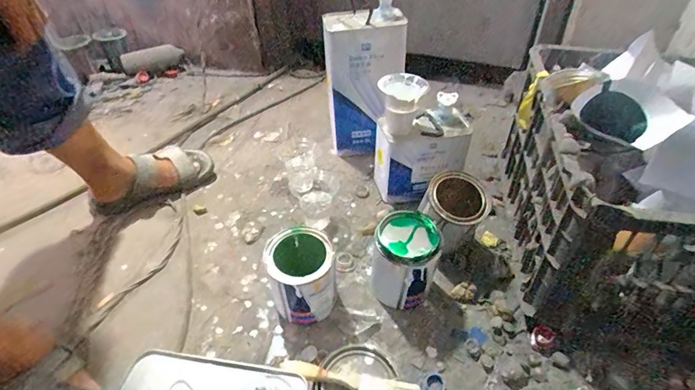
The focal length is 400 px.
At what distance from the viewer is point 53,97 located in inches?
23.27

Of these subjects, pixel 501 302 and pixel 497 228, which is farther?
pixel 497 228

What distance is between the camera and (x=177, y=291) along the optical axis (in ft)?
2.371

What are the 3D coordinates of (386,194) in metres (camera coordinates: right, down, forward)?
(0.084, -0.002, 0.869)

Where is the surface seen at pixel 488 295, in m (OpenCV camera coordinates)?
(0.252, 0.180, 0.720)

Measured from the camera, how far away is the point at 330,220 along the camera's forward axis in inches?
33.40

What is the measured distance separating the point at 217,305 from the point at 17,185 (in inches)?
28.87

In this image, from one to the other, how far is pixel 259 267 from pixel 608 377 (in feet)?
1.959

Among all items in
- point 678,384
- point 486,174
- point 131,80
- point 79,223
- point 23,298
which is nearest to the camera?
point 678,384

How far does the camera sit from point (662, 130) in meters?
0.587

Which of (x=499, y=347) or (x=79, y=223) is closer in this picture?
(x=499, y=347)

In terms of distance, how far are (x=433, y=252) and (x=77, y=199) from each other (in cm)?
75.4

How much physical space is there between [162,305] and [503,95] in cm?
103.3

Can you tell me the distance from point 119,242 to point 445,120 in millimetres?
703

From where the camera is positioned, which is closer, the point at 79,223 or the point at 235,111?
the point at 79,223

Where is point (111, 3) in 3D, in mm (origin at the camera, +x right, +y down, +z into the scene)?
(-768, -626, 1311)

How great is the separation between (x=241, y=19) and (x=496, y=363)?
116.9 centimetres

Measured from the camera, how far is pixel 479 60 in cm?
135.4

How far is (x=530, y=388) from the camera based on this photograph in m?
0.601

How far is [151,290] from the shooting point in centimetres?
72.7

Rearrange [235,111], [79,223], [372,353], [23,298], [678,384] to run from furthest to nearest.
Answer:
[235,111] → [79,223] → [23,298] → [678,384] → [372,353]

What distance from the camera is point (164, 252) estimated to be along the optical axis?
786 mm

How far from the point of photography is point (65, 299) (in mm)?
724
